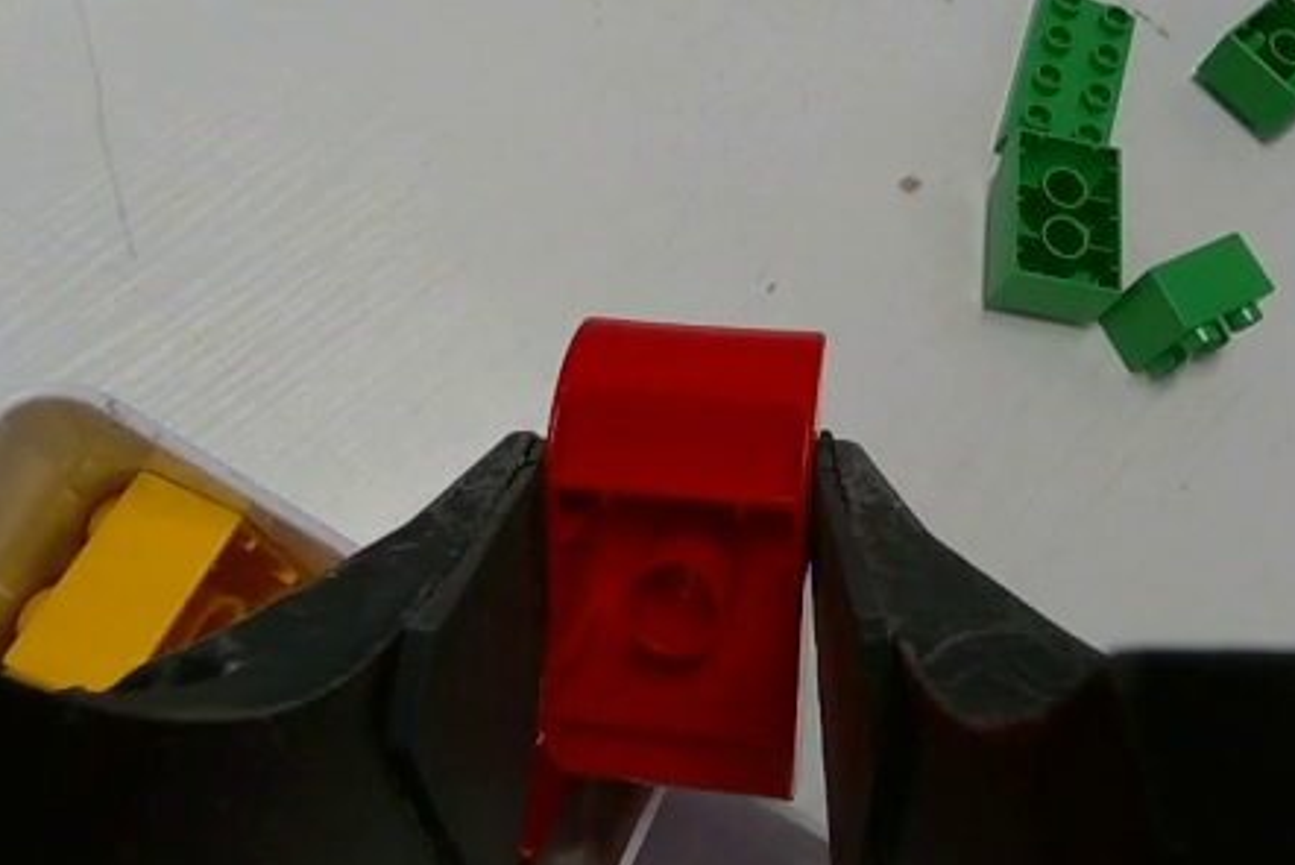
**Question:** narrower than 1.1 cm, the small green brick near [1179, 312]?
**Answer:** No

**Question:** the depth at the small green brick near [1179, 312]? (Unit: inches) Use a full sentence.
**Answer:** From the lens, the small green brick near [1179, 312] is about 12 in away.

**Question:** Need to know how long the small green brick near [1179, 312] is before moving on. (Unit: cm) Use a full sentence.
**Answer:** End to end, the small green brick near [1179, 312] spans about 4 cm.

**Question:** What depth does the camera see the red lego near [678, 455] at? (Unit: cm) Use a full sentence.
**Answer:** Seen from the camera, the red lego near [678, 455] lies at a depth of 13 cm.

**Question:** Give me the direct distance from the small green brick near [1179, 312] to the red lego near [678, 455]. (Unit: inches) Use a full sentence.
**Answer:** The small green brick near [1179, 312] and the red lego near [678, 455] sit about 8 in from each other.

